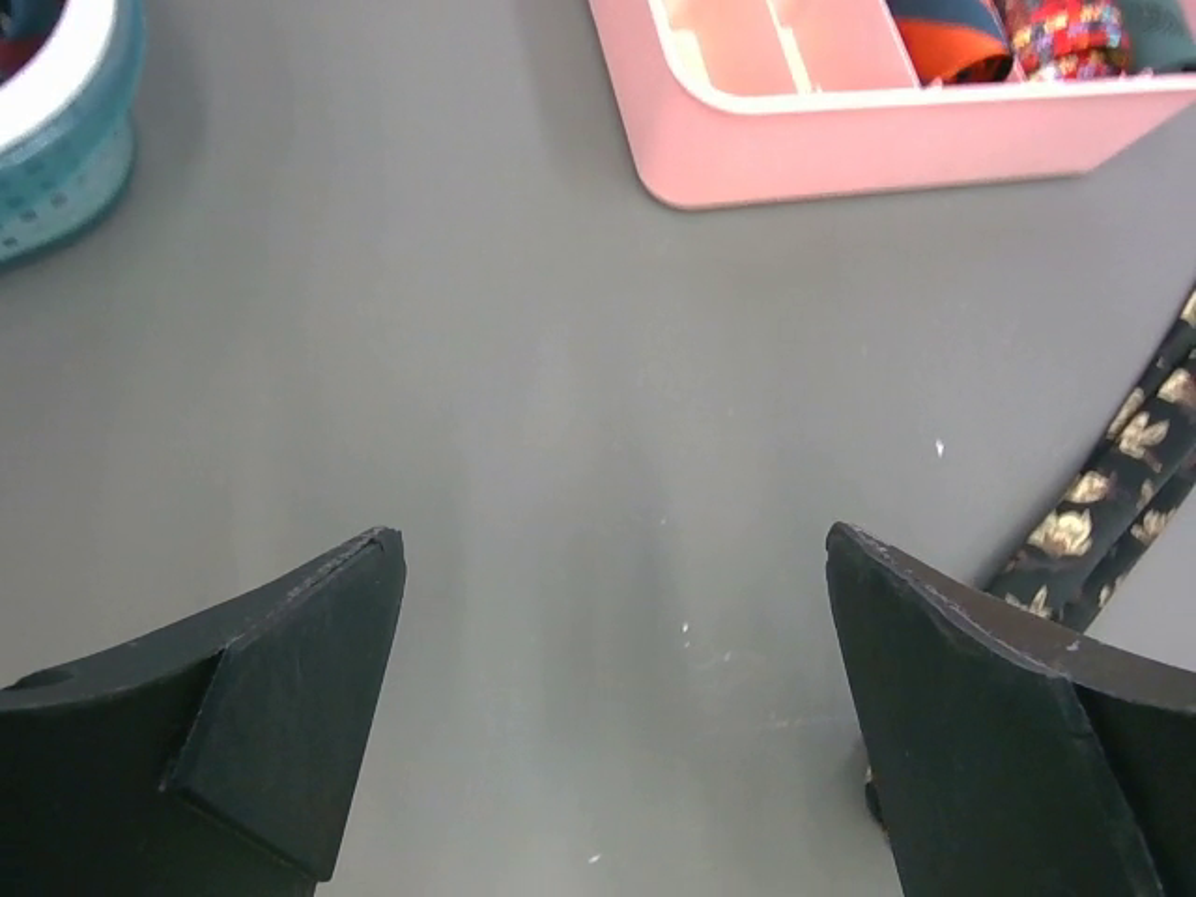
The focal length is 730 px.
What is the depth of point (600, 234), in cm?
34.6
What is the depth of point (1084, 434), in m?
0.371
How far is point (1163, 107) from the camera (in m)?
0.359
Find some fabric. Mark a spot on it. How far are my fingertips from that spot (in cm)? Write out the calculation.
Where the fingertips would meet: at (612, 543), depth ≈ 14.9 cm
Fabric: at (957, 45), depth ≈ 32.1 cm
Ahead = object depth − fingertip depth = 32.1 − 14.9 = 17.2 cm
Right of the fingertips ≈ 15.5 cm
Down from the fingertips ≈ -19.9 cm
Distance = √(ahead² + right² + down²) = √(17.2² + 15.5² + (-19.9)²) = 30.5 cm
